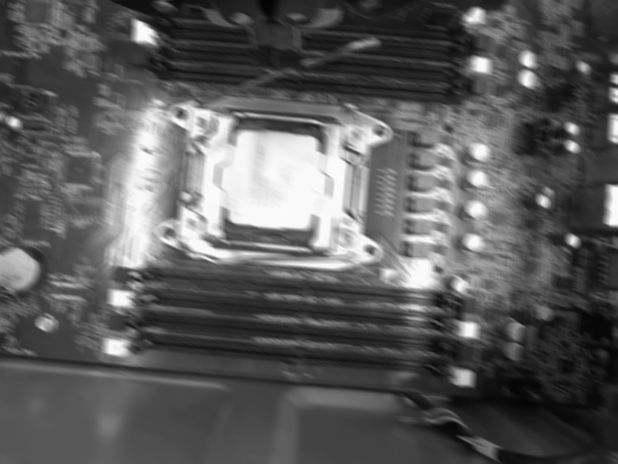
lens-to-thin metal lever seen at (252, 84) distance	8 inches
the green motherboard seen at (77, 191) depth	8 inches
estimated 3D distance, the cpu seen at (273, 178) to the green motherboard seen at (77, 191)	4 inches
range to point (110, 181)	8 inches
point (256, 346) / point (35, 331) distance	4 inches
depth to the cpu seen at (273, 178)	8 inches
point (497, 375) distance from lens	8 inches
